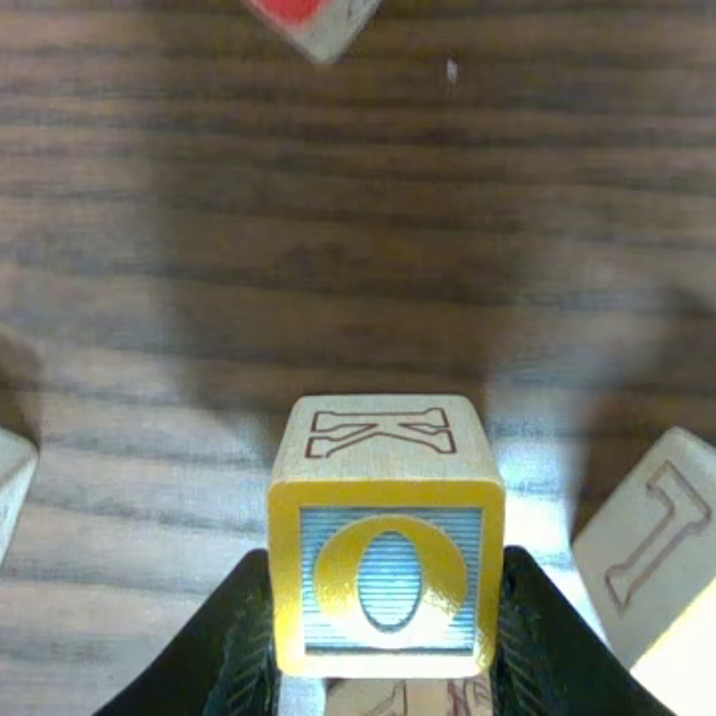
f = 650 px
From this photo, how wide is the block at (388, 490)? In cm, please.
2.9 centimetres.
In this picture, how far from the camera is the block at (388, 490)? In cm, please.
7.8 centimetres.
